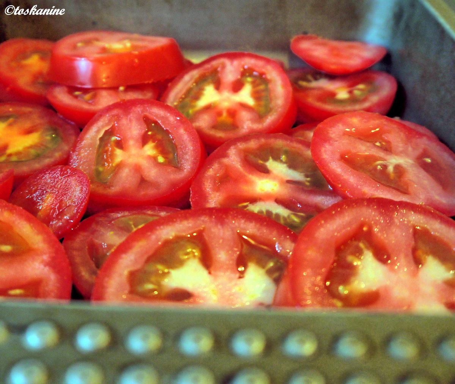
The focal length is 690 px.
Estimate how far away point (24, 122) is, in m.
0.328
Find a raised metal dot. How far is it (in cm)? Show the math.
Pixel: (143, 340)
Edge pixels: (125, 343), (162, 336)
Apparent size = sqrt((162 - 125)^2 + (343 - 336)^2) = 38 px
True size: about 1.0 cm
Depth = focal length * true size / apparent size = 690 * 1.0 / 38 = 18.2 cm
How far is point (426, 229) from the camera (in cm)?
24.1
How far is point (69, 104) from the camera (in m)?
0.326
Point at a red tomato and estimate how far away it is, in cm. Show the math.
Pixel: (198, 260)
Edge pixels: (98, 274), (291, 249)
Apparent size = sqrt((291 - 98)^2 + (274 - 249)^2) = 195 px
True size: about 6.7 cm
Depth = focal length * true size / apparent size = 690 * 6.7 / 195 = 23.7 cm
